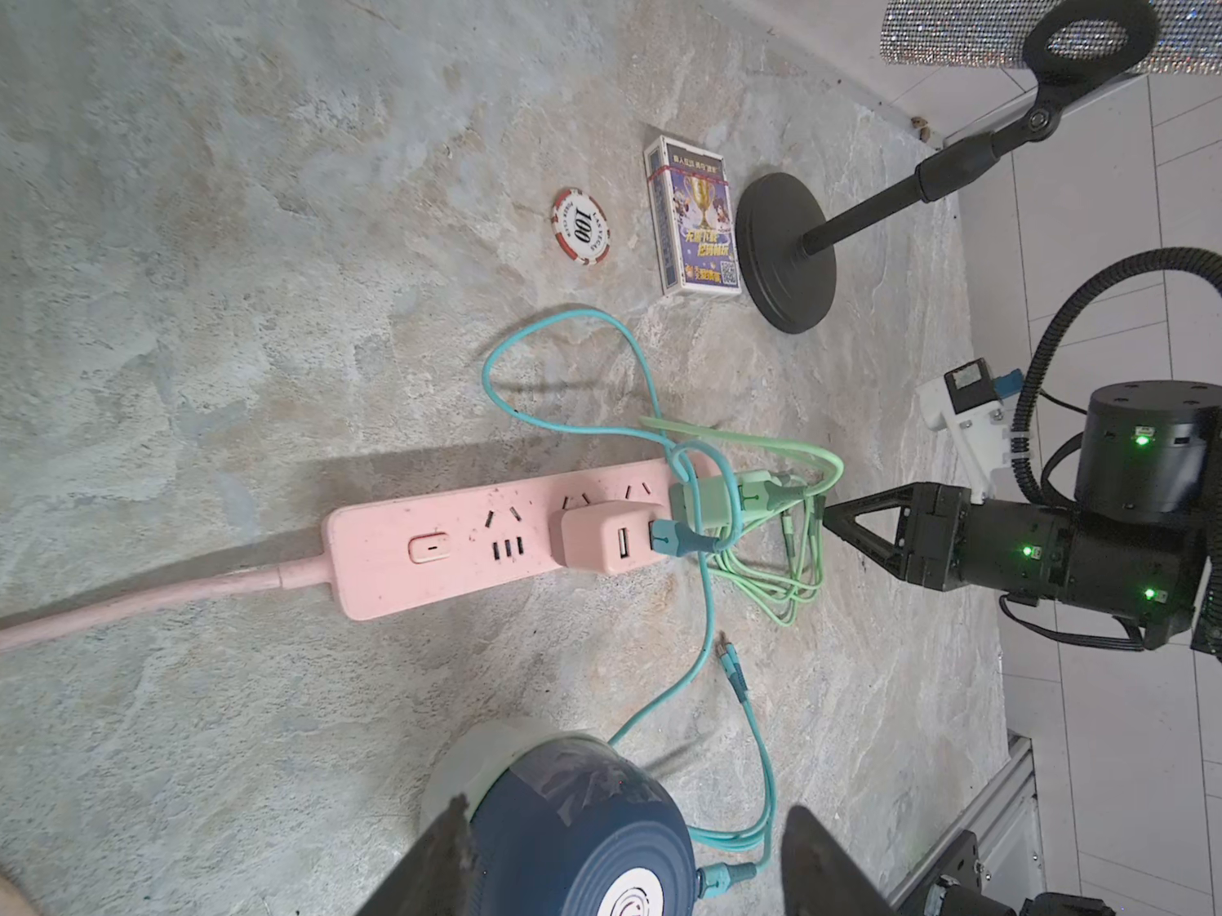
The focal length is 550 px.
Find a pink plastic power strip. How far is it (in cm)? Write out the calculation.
Location: (415, 549)
Endpoints: (495, 485), (513, 580)
Apparent span = sqrt((513 - 495)^2 + (580 - 485)^2) = 97 px
Real span ≈ 4.2 cm
Depth = focal length * real span / apparent span = 550 * 4.2 / 97 = 23.8 cm
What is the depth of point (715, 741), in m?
0.37
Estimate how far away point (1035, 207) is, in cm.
63.1
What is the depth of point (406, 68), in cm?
26.0
